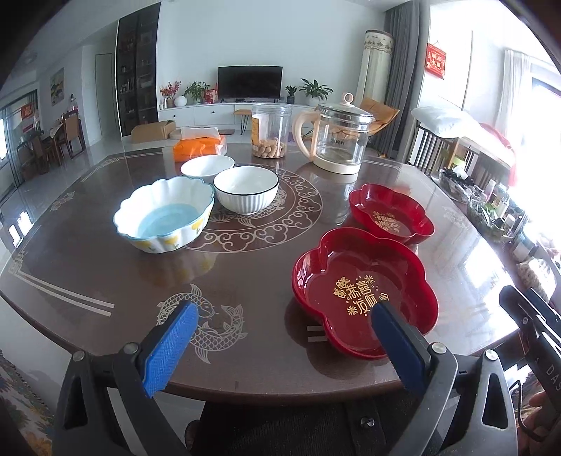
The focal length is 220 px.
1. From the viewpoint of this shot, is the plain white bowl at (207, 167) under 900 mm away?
Yes.
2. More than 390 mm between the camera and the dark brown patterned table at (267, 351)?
No.
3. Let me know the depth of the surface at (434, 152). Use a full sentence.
The depth of the surface at (434, 152) is 1689 mm.
